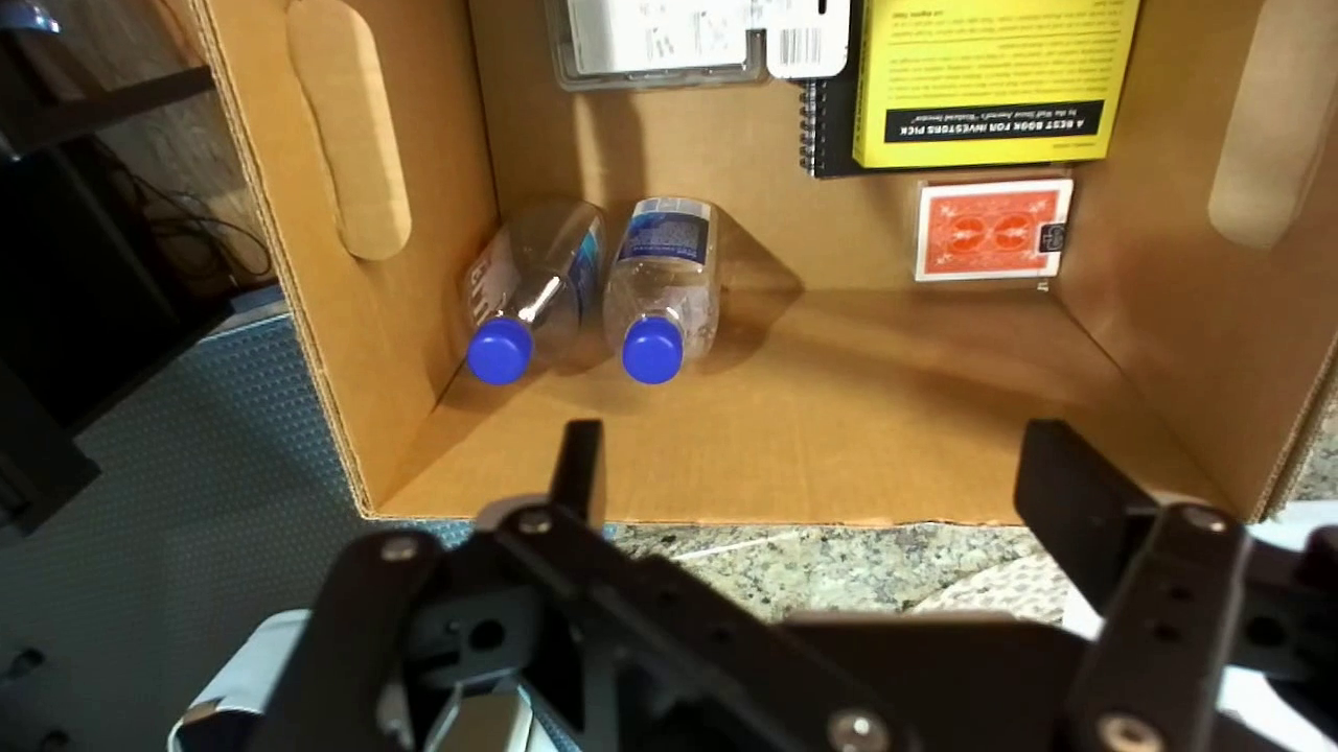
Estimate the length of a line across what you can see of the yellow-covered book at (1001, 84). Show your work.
Real size ~ 14.3 cm
Edge pixels: (859, 84), (1122, 84)
Apparent size = 1122 - 859 = 263 px
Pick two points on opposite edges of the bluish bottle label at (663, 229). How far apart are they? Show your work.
Real size ~ 4.8 cm
Edge pixels: (628, 228), (707, 232)
Apparent size = sqrt((707 - 628)**2 + (232 - 228)**2) = 79 px
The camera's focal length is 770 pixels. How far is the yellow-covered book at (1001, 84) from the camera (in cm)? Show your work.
Depth = focal length * real size / apparent size = 770 * 14.3 / 263 = 41.9 cm
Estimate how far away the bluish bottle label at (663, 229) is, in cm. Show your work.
Depth = focal length * real size / apparent size = 770 * 4.8 / 79 = 46.8 cm
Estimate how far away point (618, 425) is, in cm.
40.6
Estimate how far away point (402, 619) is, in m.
0.094
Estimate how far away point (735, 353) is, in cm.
47.6
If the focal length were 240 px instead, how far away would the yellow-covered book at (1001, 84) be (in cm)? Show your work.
Depth = focal length * real size / apparent size = 240 * 14.3 / 263 = 13.0 cm
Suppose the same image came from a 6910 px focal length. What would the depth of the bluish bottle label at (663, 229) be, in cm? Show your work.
Depth = focal length * real size / apparent size = 6910 * 4.8 / 79 = 419.8 cm
